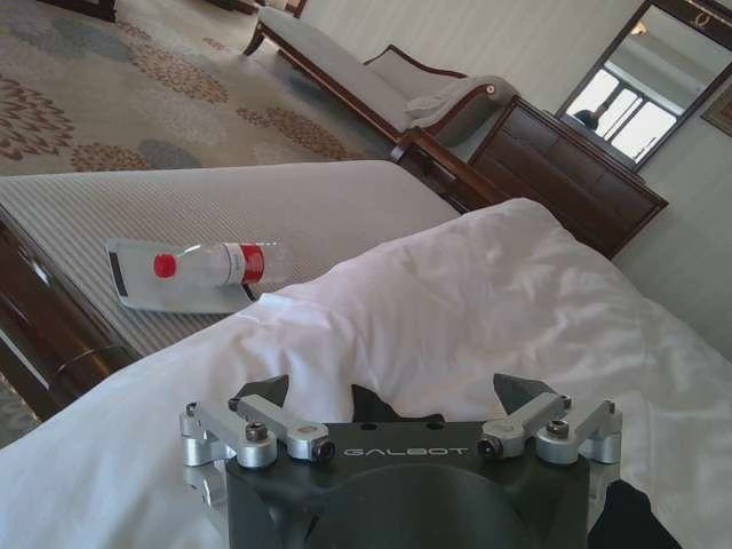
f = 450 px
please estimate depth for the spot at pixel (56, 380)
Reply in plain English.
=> The camera is separated from the spot at pixel (56, 380) by 33.0 cm.
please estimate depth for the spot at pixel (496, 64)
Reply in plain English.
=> The camera is separated from the spot at pixel (496, 64) by 333.9 cm.
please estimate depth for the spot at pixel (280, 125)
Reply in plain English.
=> The camera is separated from the spot at pixel (280, 125) by 268.0 cm.
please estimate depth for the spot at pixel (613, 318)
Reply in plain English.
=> The camera is separated from the spot at pixel (613, 318) by 103.2 cm.
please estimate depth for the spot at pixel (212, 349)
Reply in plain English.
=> The camera is separated from the spot at pixel (212, 349) by 33.4 cm.
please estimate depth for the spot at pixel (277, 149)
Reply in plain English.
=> The camera is separated from the spot at pixel (277, 149) by 238.6 cm.
